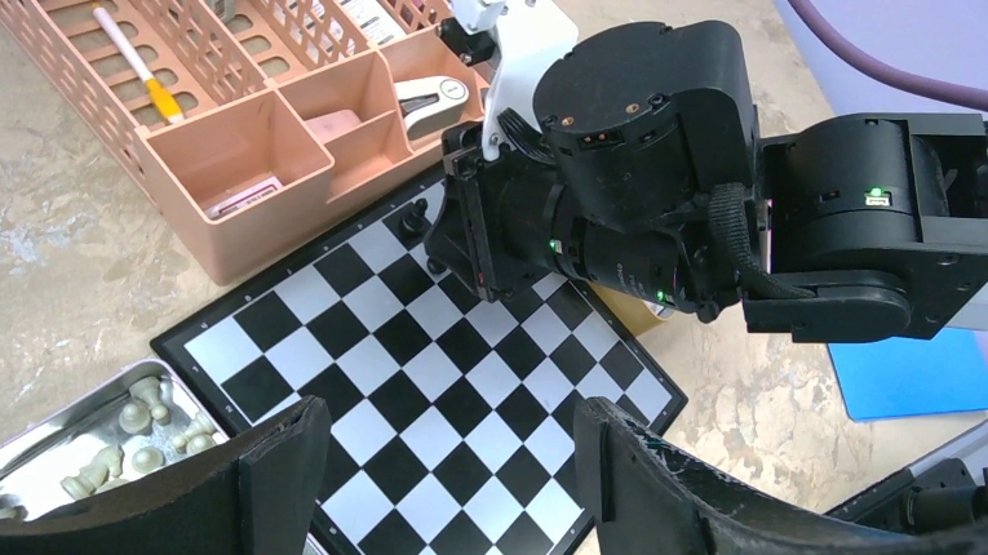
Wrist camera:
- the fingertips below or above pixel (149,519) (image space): Above.
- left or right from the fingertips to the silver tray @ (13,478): Left.
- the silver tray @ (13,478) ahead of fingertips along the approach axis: 5.1 centimetres.
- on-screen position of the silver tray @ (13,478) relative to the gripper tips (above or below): Below.
